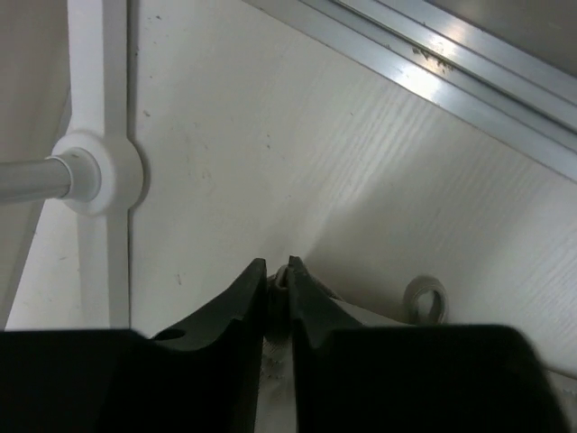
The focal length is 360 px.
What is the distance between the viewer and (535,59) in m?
0.176

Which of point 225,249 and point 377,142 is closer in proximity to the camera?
point 377,142

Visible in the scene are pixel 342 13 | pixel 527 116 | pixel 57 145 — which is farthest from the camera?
pixel 57 145

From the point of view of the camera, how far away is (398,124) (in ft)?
0.650

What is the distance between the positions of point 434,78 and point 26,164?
22.7 centimetres

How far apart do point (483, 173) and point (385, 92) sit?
0.225 feet

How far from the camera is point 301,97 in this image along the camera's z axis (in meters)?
0.214

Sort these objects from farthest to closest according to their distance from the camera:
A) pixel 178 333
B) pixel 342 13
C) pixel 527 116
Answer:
pixel 342 13 > pixel 527 116 > pixel 178 333

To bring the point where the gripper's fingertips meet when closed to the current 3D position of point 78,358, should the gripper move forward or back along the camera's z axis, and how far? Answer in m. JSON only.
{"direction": "back", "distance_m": 0.117}

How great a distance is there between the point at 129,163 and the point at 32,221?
0.145 metres

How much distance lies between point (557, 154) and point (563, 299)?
0.075m

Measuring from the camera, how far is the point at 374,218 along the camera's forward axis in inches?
8.28

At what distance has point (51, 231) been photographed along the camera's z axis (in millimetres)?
303

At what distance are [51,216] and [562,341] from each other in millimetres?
372

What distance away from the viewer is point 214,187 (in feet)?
0.795

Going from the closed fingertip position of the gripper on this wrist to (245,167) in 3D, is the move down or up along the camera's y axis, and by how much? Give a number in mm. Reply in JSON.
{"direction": "up", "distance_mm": 53}

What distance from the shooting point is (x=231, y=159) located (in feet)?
0.771

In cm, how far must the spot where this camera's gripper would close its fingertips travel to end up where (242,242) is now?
9.6

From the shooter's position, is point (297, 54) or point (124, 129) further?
point (124, 129)

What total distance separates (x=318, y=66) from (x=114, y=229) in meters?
0.178

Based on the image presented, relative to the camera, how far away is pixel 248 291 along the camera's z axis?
0.104m

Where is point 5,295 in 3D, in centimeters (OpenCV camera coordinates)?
(-27.3, 7.3, 33.8)

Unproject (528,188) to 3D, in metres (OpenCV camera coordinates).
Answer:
(0.123, -0.016, 0.182)

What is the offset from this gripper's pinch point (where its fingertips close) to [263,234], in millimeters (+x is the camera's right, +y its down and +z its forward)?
(-12, -9, 86)

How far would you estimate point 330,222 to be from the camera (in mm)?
219

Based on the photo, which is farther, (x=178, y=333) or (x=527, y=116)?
(x=527, y=116)

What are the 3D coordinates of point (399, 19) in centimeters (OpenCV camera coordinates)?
(6.0, -10.9, 19.2)
